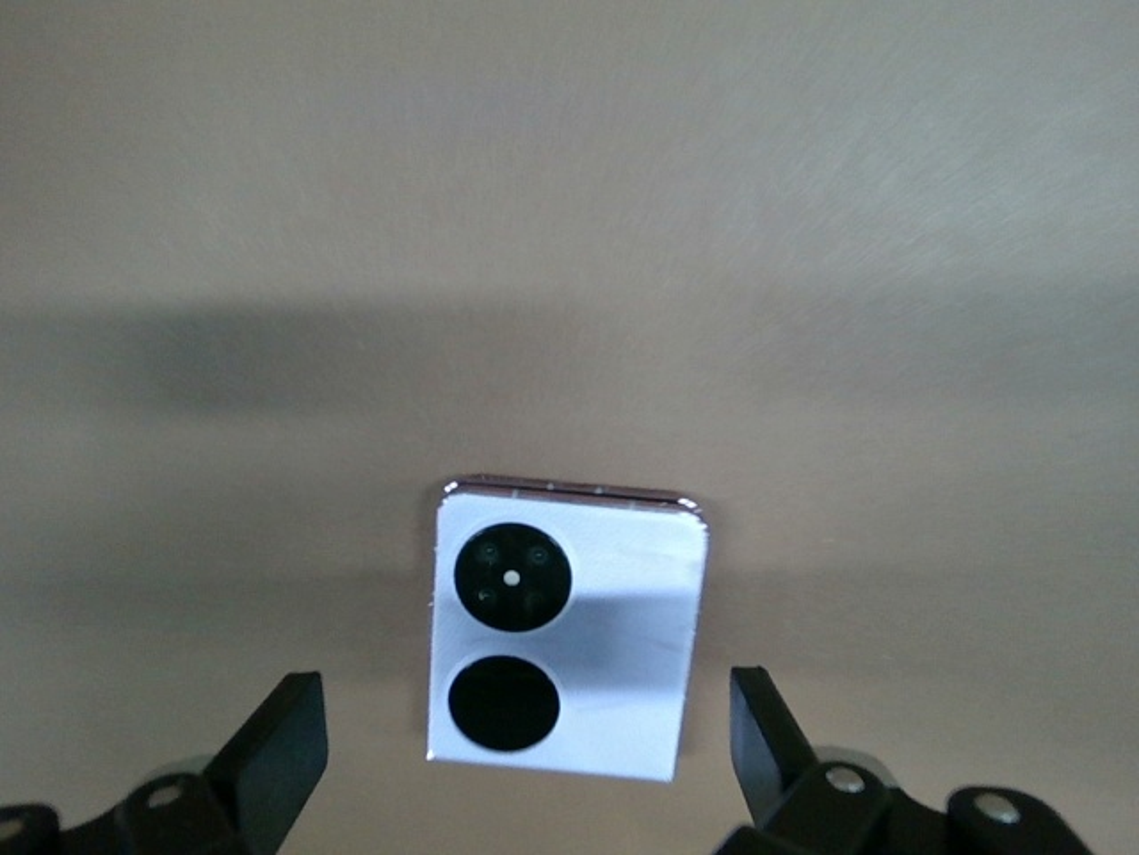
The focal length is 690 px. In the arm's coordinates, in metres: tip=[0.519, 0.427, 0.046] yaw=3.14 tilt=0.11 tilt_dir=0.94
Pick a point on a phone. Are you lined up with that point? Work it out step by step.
Phone: pixel (566, 583)
Where the gripper would land: (539, 630)
Offset right in the image ≈ 0.007 m
Offset up in the image ≈ 0.014 m
Image right, in the arm's axes = (cos(yaw), sin(yaw)) = (cos(3.14), sin(3.14)) = (-1.000, 0.002)
Image up, in the arm's axes = (-sin(yaw), cos(yaw)) = (-0.002, -1.000)
Move = offset right * image right + offset up * image up = 0.007 * (-1.000, 0.002) + 0.014 * (-0.002, -1.000) = (-0.007, -0.014) m
New position = tip + move = (0.519, 0.427) + (-0.007, -0.014) = (0.512, 0.413) m
Length of the move = sqrt((-0.007)^2 + (-0.014)^2) = 0.016 m
Lined up (within 0.02 m)? 0.016 < 0.02, so yes
